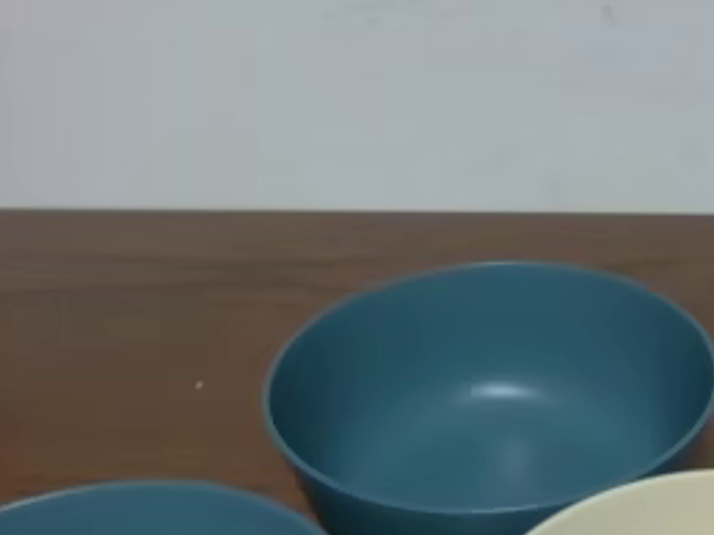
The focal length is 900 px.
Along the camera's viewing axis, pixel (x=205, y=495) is 0.29m out.
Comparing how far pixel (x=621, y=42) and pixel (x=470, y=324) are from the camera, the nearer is pixel (x=470, y=324).
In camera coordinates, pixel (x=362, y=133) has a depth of 0.62m.
